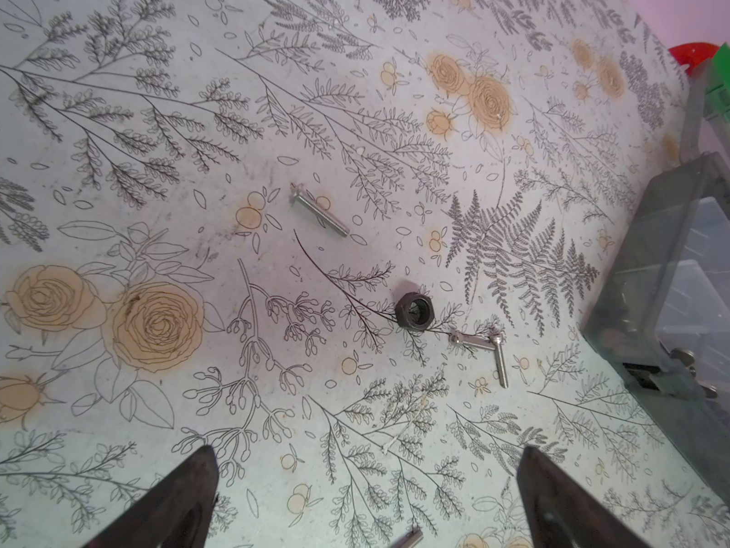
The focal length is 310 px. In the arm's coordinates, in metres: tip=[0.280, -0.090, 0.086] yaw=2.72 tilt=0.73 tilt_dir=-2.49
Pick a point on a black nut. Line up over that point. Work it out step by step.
Black nut: pixel (414, 311)
Going straight down, the gripper lands at: (316, 405)
Gap right in the image ≈ 0.060 m
Gap up in the image ≈ 0.049 m
Image right, in the arm's axes = (cos(yaw), sin(yaw)) = (cos(2.72), sin(2.72)) = (-0.912, 0.409)
Image up, in the arm's axes = (-sin(yaw), cos(yaw)) = (-0.409, -0.912)
Move = gap right * image right + gap up * image up = 0.060 * (-0.912, 0.409) + 0.049 * (-0.409, -0.912) = (-0.075, -0.020) m
Target = tip + move = (0.280, -0.090) + (-0.075, -0.020) = (0.205, -0.110) m
Length of the move = sqrt((-0.075)^2 + (-0.020)^2) = 0.078 m
Lined up to begin with (within 0.02 m)? 0.078 >= 0.02, so no
